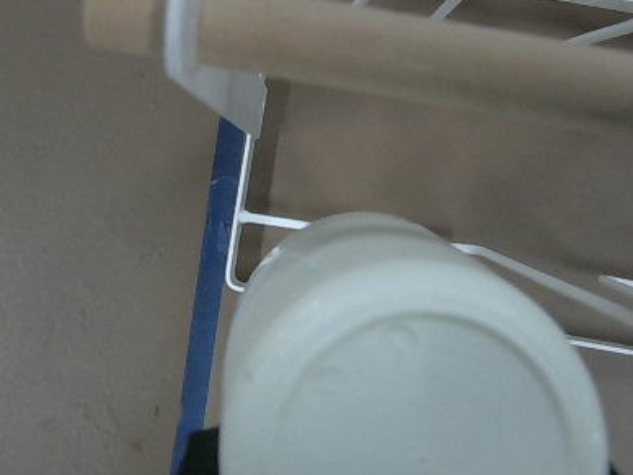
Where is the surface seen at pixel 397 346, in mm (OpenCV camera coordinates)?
(14, 19, 135)

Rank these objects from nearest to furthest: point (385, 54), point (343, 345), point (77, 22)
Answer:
point (385, 54) → point (343, 345) → point (77, 22)

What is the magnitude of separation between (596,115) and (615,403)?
207 mm

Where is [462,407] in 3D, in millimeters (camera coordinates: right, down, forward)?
(26, 30, 136)

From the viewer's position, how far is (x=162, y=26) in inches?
4.47

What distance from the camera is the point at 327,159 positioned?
0.939ft

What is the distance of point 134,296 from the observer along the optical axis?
291mm

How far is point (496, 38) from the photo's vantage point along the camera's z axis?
0.372ft

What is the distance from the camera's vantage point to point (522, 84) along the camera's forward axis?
11.3 centimetres

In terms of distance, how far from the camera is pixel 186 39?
0.370 feet

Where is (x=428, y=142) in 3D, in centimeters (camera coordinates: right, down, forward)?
(4.2, -3.6, 28.6)

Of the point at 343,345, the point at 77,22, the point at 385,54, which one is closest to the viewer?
the point at 385,54

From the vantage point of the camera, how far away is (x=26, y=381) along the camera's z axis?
294mm

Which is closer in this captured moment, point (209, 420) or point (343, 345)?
point (343, 345)

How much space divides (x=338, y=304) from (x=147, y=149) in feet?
0.562

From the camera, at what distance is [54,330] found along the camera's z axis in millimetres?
293

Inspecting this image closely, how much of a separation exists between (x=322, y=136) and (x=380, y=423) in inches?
6.55

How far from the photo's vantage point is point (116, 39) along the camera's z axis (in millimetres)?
116

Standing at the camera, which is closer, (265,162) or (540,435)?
(540,435)

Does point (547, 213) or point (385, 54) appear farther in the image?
point (547, 213)

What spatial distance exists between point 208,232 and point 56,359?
7.5 cm

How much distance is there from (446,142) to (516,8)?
0.057 metres

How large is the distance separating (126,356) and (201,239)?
0.053 meters
